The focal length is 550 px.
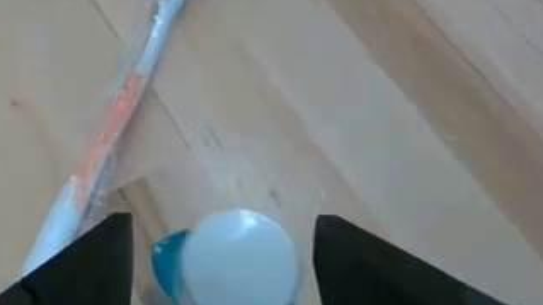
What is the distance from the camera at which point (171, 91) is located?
8.40 inches

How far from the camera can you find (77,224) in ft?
0.603

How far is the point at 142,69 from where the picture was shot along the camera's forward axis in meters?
0.213

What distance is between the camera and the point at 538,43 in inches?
10.17

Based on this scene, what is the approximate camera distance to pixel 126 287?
9.3 cm

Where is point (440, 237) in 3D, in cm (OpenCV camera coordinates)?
(5.9, 3.0, 21.2)

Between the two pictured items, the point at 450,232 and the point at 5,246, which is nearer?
the point at 5,246

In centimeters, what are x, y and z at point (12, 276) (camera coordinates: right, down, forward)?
(-8.6, 4.2, 17.4)

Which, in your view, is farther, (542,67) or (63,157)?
(542,67)

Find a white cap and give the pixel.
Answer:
(227,271)

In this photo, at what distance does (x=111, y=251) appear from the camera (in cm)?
8.4

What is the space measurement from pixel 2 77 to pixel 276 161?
4.36 inches

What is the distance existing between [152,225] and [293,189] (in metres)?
0.053

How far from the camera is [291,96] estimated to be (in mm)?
223

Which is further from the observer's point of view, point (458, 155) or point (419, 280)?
point (458, 155)

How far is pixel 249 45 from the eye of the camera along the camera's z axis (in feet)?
0.751

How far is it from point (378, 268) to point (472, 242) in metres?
0.142

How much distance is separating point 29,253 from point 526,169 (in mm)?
187
